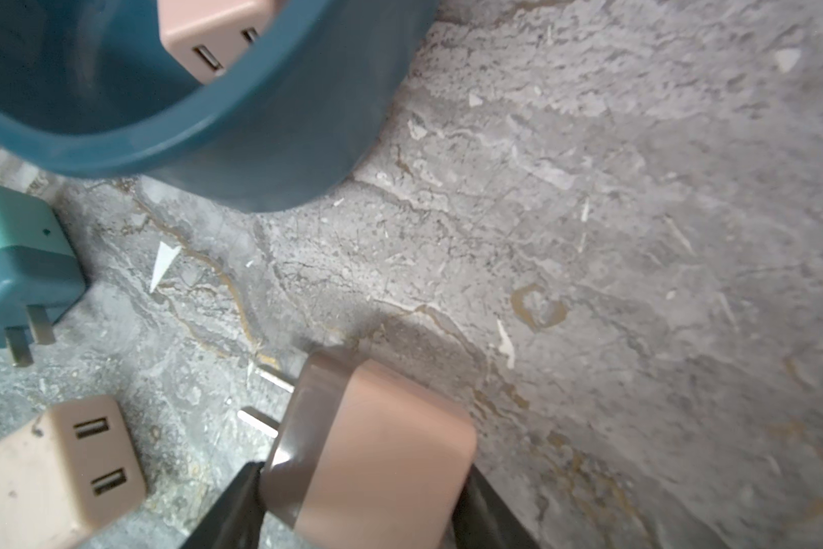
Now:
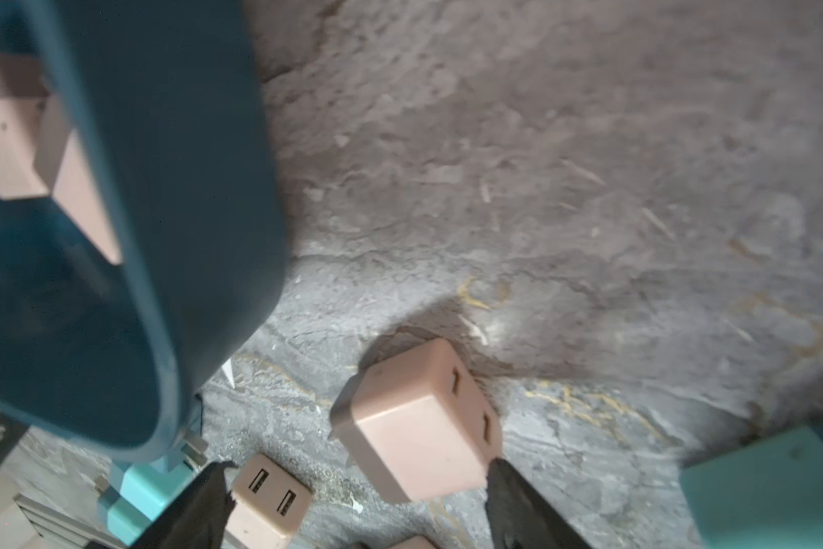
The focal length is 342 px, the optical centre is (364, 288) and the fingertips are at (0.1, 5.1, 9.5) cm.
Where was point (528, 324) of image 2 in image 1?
[567, 363]
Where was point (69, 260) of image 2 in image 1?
[79, 29]
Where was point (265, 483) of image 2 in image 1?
[97, 437]
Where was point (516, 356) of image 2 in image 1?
[537, 395]
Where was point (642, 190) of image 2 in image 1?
[724, 276]
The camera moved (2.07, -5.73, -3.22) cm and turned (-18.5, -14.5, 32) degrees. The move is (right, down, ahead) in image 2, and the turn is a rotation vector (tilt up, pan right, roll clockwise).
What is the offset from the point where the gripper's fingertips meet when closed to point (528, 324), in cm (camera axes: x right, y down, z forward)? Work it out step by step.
Same point in image 1: (567, 363)
Lens distortion: small
Without the rotation = (567, 363) rotated by (18.5, 14.5, -32) degrees = (695, 81)
Parallax in y = 81 - 324 = -243 px
Pixels from centre = 81 - 288 = -207 px
Depth = (focal length * move down - pixels from centre * move ahead) / parallax = (342 * (-5.73) - (-207) * (-3.22)) / (-243) = (-1959.66 - 666.54) / (-243) = -2626.2 / (-243) = 10.8 cm
Right of the camera = (x - centre x) * depth / focal length = (528 - 364) * 10.8 / 342 = 5.2 cm
Down from the camera = (y - centre y) * depth / focal length = (324 - 288) * 10.8 / 342 = 1.1 cm
Offset = (right, down, depth) - fingertips = (5.2, 1.1, 10.8) - (0.1, 5.1, 9.5) = (5.1, -4.0, 1.3) cm
Between the fingers? no
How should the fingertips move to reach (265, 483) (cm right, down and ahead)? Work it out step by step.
Same point in image 1: (97, 437)
Lens distortion: small, but non-square pixels can throw off triangulation
Depth ≈ 18.0 cm
Right of the camera ≈ -5.2 cm
Down from the camera ≈ 9.6 cm
Offset = (right, down, depth) - fingertips = (-5.2, 9.6, 18.0) - (0.1, 5.1, 9.5) = (-5.3, 4.5, 8.5) cm
Between the fingers? no
